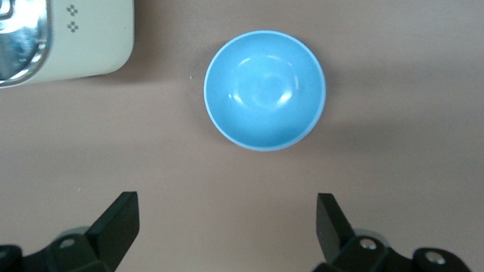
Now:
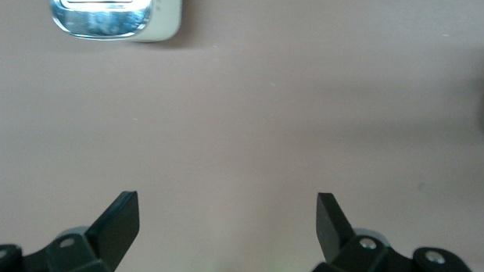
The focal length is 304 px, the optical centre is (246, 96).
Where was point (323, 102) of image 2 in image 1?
[362, 154]
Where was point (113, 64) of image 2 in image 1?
[40, 110]
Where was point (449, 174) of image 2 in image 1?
out of view
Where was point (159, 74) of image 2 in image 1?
[109, 122]
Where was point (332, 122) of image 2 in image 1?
[378, 183]
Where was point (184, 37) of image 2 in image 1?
[144, 64]
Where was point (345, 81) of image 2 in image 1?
[395, 122]
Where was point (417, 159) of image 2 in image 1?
out of view
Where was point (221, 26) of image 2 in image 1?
[201, 46]
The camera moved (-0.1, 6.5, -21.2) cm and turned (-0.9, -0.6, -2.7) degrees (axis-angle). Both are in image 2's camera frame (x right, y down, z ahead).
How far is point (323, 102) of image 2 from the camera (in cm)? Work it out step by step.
Match in image 1: (362, 154)
Lens distortion: small
Corrected for the turn = (362, 154) rotated by (0.9, 0.6, 2.7) degrees = (363, 155)
Disparity in y = 155 - 102 = 53 px
Pixels from centre = 155 - 96 = 59 px
Depth = (focal length · move down - pixels from centre · move ahead) / disparity = (304 · 6.5 - 59 · (-21.2)) / 53 = (1976 - (-1250.8)) / 53 = 3226.8 / 53 = 60.9 cm
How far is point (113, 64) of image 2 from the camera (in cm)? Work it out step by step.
Match in image 1: (40, 110)
Lens distortion: small
Corrected for the turn = (40, 110) rotated by (0.9, 0.6, 2.7) degrees = (44, 96)
Disparity in x = 44 - 113 = -69 px
Pixels from centre = 44 - 246 = -202 px
Depth = (focal length · move right - pixels from centre · move ahead) / disparity = (304 · (-0.1) - (-202) · (-21.2)) / (-69) = (-30.4 - 4282.4) / (-69) = -4312.8 / (-69) = 62.5 cm
